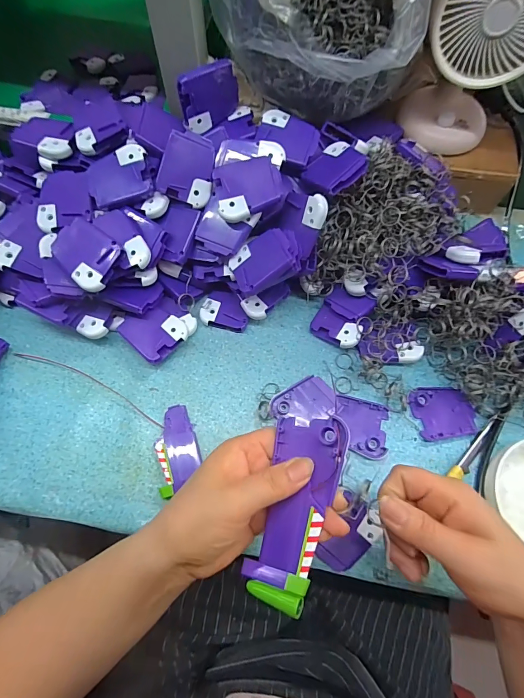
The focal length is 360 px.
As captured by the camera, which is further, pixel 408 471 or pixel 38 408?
pixel 38 408

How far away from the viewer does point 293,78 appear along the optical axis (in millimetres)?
340

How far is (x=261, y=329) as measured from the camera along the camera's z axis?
1.292 ft

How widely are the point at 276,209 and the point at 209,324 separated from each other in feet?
0.446

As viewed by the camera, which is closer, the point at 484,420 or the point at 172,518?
the point at 172,518

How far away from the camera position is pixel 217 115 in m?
0.369

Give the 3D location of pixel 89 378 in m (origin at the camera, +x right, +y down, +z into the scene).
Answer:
(-0.175, 0.030, 0.368)

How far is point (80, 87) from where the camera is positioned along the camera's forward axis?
511 millimetres

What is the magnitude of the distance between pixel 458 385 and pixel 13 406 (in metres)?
0.439

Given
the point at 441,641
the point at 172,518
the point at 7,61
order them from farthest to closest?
the point at 7,61 → the point at 441,641 → the point at 172,518

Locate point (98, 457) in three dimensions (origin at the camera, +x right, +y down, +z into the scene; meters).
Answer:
(-0.153, 0.102, 0.339)

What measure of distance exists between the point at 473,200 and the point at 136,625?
0.550 metres

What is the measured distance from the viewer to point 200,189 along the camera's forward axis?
35.2cm

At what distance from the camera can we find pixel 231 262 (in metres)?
0.359

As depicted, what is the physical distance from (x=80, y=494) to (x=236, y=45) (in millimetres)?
446

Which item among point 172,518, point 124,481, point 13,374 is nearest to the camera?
point 172,518

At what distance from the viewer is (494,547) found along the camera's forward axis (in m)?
0.224

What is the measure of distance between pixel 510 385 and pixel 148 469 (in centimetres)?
35.1

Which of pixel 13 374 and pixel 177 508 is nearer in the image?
pixel 177 508

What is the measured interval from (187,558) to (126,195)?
12.47 inches

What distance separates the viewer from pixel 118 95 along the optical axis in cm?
50.9

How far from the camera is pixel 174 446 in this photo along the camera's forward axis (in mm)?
338

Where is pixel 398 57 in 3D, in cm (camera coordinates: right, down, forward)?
(11.9, -25.5, 31.7)
